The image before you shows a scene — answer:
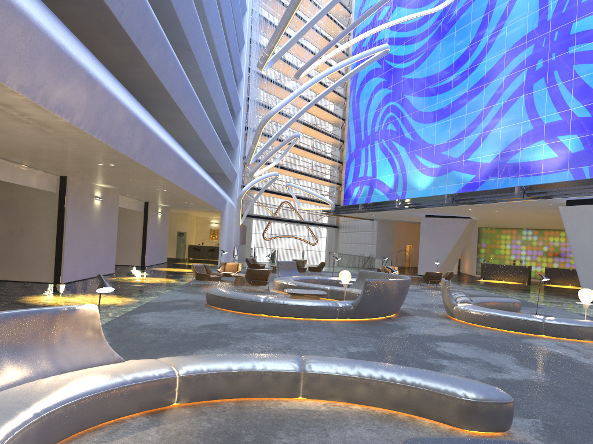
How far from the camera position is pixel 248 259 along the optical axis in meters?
27.5

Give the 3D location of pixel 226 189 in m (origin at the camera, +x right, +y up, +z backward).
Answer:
(-5.41, 3.85, -39.76)

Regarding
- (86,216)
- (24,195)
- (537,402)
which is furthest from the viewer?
(86,216)

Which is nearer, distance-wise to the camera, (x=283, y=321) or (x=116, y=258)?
(x=283, y=321)

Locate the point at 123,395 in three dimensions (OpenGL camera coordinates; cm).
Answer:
(-158, -143, -470)

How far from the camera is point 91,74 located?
8105mm

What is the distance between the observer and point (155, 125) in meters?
13.3

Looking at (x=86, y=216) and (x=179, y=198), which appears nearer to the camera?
(x=86, y=216)

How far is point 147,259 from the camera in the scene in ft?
90.0

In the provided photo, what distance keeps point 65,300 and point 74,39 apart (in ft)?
22.2

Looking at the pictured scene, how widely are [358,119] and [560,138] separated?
67.5 ft

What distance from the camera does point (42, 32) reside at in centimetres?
637

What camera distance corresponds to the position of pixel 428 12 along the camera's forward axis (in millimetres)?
25742

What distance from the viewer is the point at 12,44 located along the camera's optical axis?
5.95 m

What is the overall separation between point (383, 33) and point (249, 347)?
34863 millimetres

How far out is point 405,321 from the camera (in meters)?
12.4

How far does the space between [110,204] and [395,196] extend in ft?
66.2

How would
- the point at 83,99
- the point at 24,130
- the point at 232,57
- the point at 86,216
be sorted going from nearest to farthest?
the point at 83,99
the point at 24,130
the point at 86,216
the point at 232,57

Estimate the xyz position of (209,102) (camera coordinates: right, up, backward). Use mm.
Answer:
(-4764, 7577, -28241)

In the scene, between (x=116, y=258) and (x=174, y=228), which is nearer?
(x=116, y=258)

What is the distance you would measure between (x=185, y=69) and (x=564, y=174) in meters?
17.1

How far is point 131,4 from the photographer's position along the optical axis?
10460 millimetres

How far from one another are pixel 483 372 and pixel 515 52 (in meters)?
22.2
